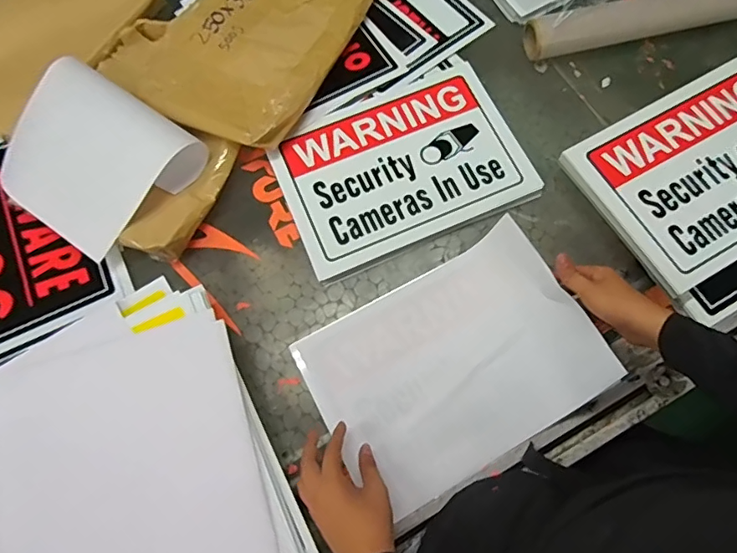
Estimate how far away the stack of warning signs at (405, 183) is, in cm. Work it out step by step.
Opposite edges: (291, 216), (508, 127)
Real size ~ 35.8 cm
Apparent size = sqrt((508 - 291)**2 + (216 - 127)**2) = 235 px
Focal length ~ 500 px
Distance = focal length * real size / apparent size = 500 * 35.8 / 235 = 76.2 cm
